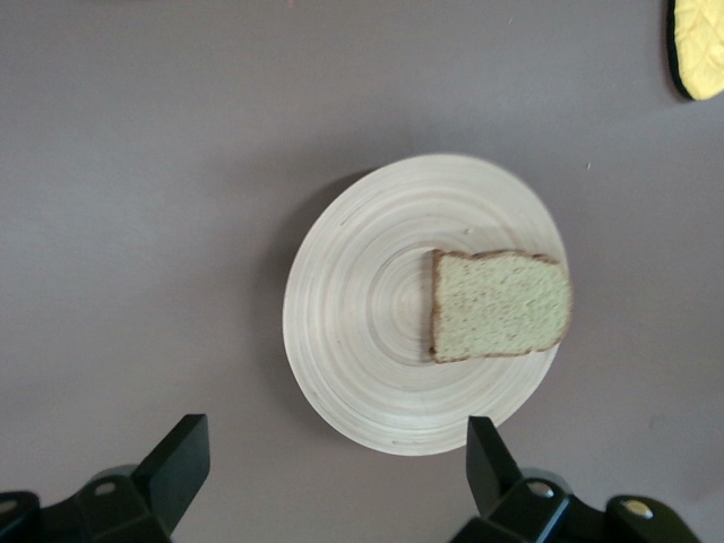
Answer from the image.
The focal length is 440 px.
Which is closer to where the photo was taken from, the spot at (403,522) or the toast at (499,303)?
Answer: the toast at (499,303)
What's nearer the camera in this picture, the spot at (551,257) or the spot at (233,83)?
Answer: the spot at (233,83)
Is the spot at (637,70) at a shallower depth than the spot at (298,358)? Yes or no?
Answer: no
